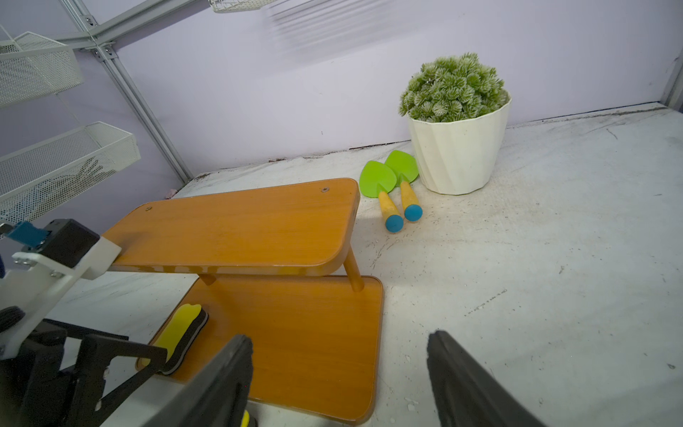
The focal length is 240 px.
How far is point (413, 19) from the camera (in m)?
0.45
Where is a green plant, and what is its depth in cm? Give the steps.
Location: (454, 91)
Endpoints: (445, 56), (456, 120)
Size in pixels = sqrt((456 - 445)^2 + (120 - 56)^2) = 65 px
Physical size: about 9.1 cm
Distance = focal length * physical size / size in pixels = 240 * 9.1 / 65 = 33.6 cm
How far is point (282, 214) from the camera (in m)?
0.20
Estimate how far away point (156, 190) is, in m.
0.76
